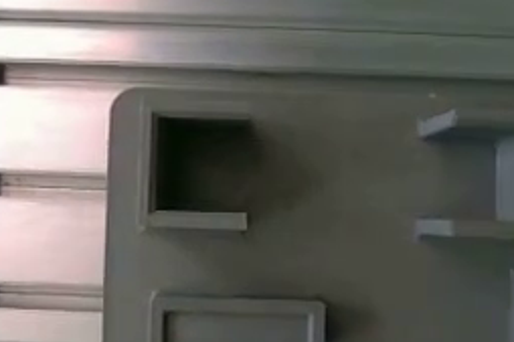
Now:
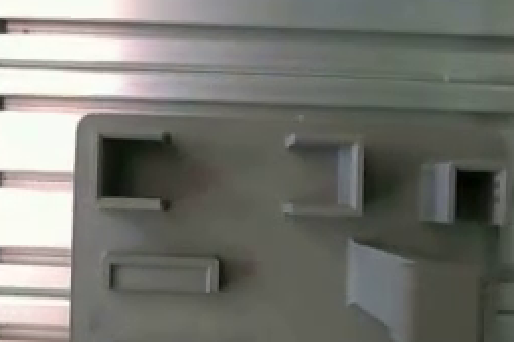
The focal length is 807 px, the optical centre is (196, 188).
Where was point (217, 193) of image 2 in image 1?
[319, 204]
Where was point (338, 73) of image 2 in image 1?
[491, 31]
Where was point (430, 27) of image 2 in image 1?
out of view
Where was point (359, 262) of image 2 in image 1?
out of view
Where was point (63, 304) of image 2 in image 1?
out of view
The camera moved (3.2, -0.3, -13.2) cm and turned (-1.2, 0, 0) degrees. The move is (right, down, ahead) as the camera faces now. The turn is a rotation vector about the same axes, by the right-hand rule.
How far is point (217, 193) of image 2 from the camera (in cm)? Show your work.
In image 1: (319, 204)
Lens distortion: small
Without the rotation = (319, 204) rotated by (1.2, 0, 0) degrees = (319, 187)
Disparity in x = 319 - 217 = 102 px
Pixels from centre = 319 - 196 = 123 px
Depth = (focal length * move right - pixels from centre * move ahead) / disparity = (807 * 3.2 - 123 * (-13.2)) / 102 = (2582.4 - (-1623.6)) / 102 = 4206 / 102 = 41.2 cm
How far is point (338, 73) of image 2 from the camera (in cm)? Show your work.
In image 1: (491, 31)
Lens distortion: small
Without the rotation = (491, 31) rotated by (1.2, 0, 0) degrees = (492, 13)
Disparity in x = 492 - 338 = 154 px
Pixels from centre = 492 - 196 = 296 px
Depth = (focal length * move right - pixels from centre * move ahead) / disparity = (807 * 3.2 - 296 * (-13.2)) / 154 = (2582.4 - (-3907.2)) / 154 = 6489.6 / 154 = 42.1 cm
